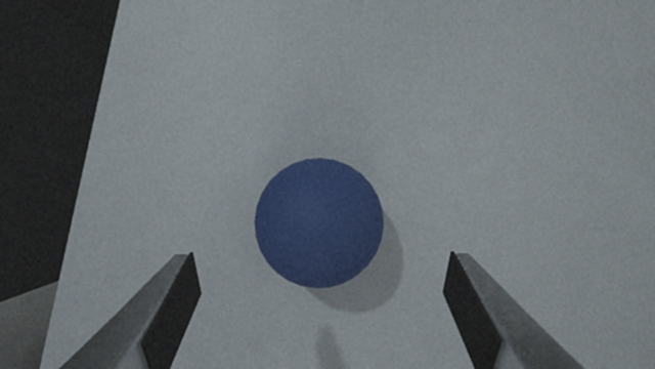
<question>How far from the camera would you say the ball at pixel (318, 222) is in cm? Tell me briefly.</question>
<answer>The camera is separated from the ball at pixel (318, 222) by 15.1cm.</answer>
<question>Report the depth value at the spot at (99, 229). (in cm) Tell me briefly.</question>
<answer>The spot at (99, 229) appears at a camera distance of 22.3cm.</answer>
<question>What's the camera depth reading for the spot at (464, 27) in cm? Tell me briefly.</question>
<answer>From the viewpoint of this photo, the spot at (464, 27) is 21.3cm away.</answer>
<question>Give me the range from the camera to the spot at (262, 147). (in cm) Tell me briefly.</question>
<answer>From the lens, the spot at (262, 147) is about 21.8cm away.</answer>
